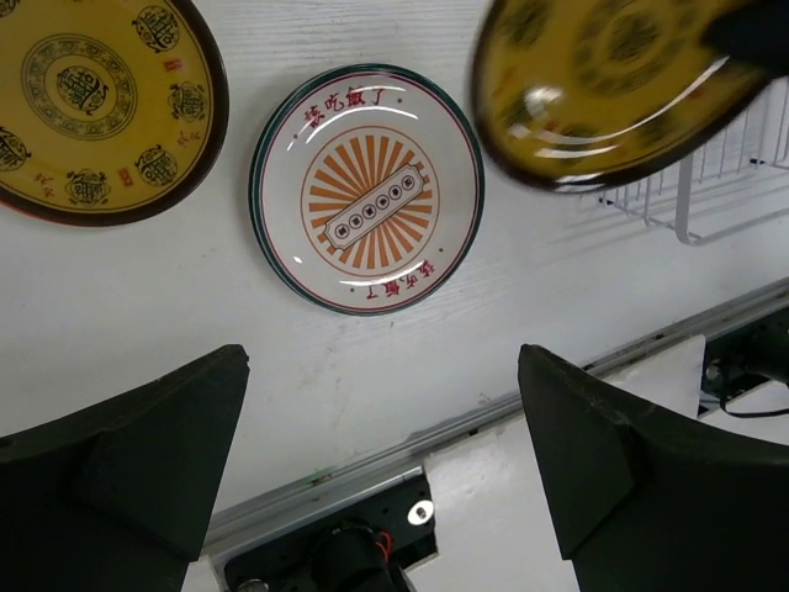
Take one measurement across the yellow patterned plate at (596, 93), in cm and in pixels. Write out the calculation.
Physical size ≈ 13.5 cm
Edges: (471, 96), (753, 96)
Size in pixels = 753 - 471 = 282 px
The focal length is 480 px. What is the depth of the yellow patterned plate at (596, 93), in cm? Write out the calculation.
Distance from the camera = focal length × physical size / size in pixels = 480 × 13.5 / 282 = 23.0 cm
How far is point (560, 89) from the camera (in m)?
0.215
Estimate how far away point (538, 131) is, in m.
0.227
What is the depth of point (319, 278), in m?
0.356
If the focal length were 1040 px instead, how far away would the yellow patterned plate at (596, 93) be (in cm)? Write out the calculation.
Distance from the camera = focal length × physical size / size in pixels = 1040 × 13.5 / 282 = 49.8 cm
